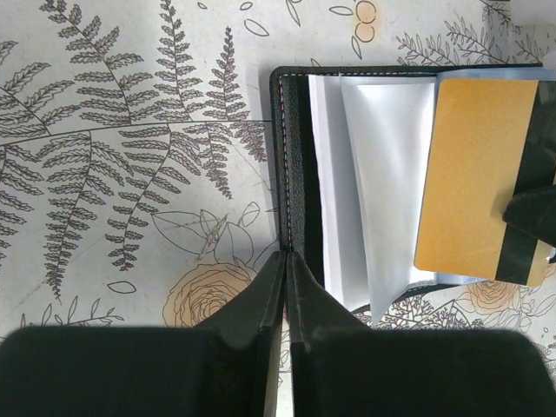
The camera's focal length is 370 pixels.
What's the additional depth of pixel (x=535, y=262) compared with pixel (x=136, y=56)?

The depth gap between pixel (x=136, y=56) and the farther pixel (x=535, y=262) is 2.8 cm.

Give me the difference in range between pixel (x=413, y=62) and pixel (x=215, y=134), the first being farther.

From the viewpoint, pixel (x=413, y=62) is farther than pixel (x=215, y=134) by approximately 2.3 cm.

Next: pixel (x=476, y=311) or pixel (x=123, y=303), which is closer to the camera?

Looking at pixel (x=476, y=311) and pixel (x=123, y=303), what sits nearer the lens is pixel (x=123, y=303).

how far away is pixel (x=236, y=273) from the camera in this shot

Pixel (x=236, y=273) appears at a camera distance of 14.6 cm.

